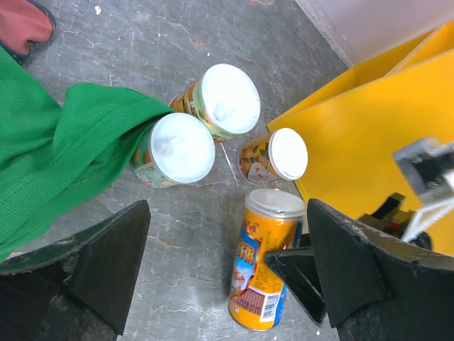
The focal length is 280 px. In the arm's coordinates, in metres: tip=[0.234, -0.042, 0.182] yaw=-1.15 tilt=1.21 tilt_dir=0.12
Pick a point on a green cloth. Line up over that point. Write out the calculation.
Green cloth: at (62, 154)
Going straight down, the gripper lands at: (124, 219)
Offset right in the image ≈ -0.067 m
Offset up in the image ≈ 0.050 m
Image right, in the arm's axes = (cos(yaw), sin(yaw)) = (cos(-1.15), sin(-1.15)) = (0.408, -0.913)
Image up, in the arm's axes = (-sin(yaw), cos(yaw)) = (0.913, 0.408)
Move = offset right * image right + offset up * image up = -0.067 * (0.408, -0.913) + 0.050 * (0.913, 0.408) = (0.018, 0.082) m
New position = tip + move = (0.234, -0.042) + (0.018, 0.082) = (0.252, 0.040) m
Distance to move = sqrt(0.018^2 + 0.082^2) = 0.084 m
Lined up before the move (within 0.02 m)? 0.084 >= 0.02, so no
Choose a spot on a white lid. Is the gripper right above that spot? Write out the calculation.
White lid: at (230, 99)
Going straight down, the gripper lands at: (124, 219)
Offset right in the image ≈ 0.071 m
Offset up in the image ≈ 0.120 m
Image right, in the arm's axes = (cos(yaw), sin(yaw)) = (cos(-1.15), sin(-1.15)) = (0.408, -0.913)
Image up, in the arm's axes = (-sin(yaw), cos(yaw)) = (0.913, 0.408)
Move = offset right * image right + offset up * image up = 0.071 * (0.408, -0.913) + 0.120 * (0.913, 0.408) = (0.139, -0.016) m
New position = tip + move = (0.234, -0.042) + (0.139, -0.016) = (0.373, -0.058) m
Distance to move = sqrt(0.139^2 + (-0.016)^2) = 0.140 m
Lined up (within 0.02 m)? 0.140 >= 0.02, so no
